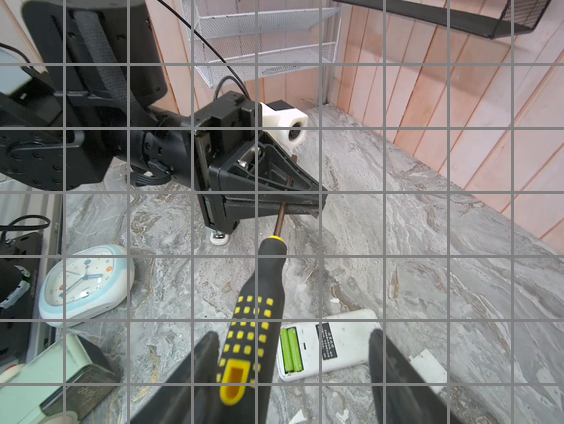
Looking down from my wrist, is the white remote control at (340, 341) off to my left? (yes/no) No
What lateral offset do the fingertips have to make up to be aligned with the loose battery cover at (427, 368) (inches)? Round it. 6 in to the right
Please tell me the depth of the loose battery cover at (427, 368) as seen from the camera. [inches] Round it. 11 in
